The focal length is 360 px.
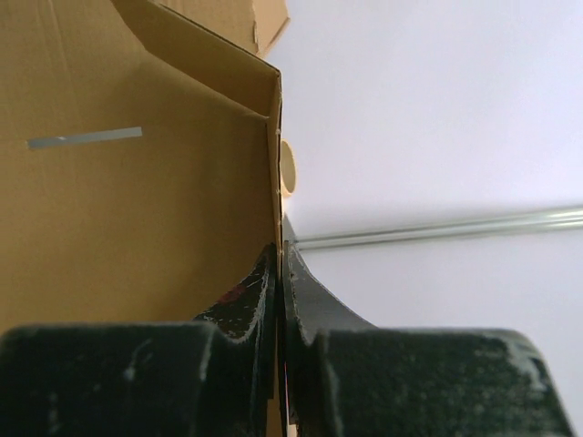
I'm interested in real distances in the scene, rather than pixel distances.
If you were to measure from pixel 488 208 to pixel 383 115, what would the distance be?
0.297 metres

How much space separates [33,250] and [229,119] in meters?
0.113

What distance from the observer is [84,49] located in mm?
170

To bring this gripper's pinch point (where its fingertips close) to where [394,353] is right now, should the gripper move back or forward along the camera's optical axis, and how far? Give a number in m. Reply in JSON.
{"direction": "back", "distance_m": 0.116}

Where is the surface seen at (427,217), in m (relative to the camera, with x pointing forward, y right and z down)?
(0.733, 0.281, -0.009)

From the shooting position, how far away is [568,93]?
0.534m

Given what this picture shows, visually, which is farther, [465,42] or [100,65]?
[465,42]

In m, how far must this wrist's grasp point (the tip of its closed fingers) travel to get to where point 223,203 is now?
0.049

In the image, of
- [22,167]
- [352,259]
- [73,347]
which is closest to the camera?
[73,347]

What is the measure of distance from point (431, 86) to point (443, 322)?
16.14 inches

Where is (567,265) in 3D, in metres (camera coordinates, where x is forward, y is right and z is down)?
(0.654, 0.511, 0.081)

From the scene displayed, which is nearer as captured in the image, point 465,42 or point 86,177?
point 86,177

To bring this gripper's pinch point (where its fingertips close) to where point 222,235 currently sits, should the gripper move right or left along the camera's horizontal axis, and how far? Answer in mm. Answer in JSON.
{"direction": "left", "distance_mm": 29}

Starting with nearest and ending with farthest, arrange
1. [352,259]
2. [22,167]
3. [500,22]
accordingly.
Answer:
1. [22,167]
2. [500,22]
3. [352,259]

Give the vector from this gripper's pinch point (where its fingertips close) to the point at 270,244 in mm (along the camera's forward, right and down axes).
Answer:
(16, -6, -10)

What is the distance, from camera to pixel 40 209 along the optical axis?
0.170 meters

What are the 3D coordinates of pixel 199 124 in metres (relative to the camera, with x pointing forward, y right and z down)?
(0.181, -0.047, -0.050)

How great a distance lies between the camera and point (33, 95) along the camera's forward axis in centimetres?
16.9

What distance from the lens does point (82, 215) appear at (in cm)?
17.3

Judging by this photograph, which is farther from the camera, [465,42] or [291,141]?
[291,141]

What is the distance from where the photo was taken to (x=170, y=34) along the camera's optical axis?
0.540 ft

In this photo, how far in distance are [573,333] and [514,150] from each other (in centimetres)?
31.6

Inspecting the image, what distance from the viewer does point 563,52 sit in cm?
49.9

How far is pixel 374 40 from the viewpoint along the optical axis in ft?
1.712

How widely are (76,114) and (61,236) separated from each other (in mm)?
60

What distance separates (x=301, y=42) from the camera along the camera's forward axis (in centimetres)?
53.6

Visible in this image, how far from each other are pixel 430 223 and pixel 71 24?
0.705 meters
